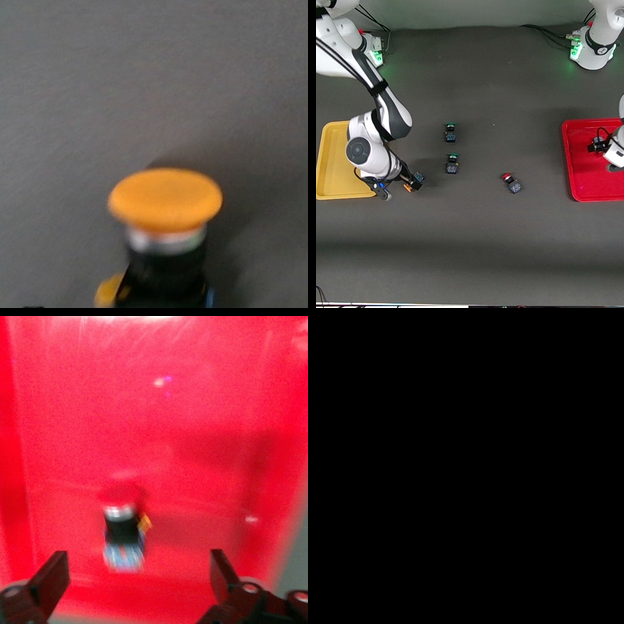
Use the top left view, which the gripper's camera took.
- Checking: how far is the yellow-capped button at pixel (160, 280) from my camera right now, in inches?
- Close to 6.0 inches.
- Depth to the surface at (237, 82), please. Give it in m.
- Looks like 0.162 metres.
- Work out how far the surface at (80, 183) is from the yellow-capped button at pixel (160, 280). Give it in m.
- Looks like 0.052 metres.
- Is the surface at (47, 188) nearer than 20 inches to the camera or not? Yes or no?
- Yes.
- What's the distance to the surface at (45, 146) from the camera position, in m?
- That's 0.178 metres.
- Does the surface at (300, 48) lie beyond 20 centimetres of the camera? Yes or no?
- No.
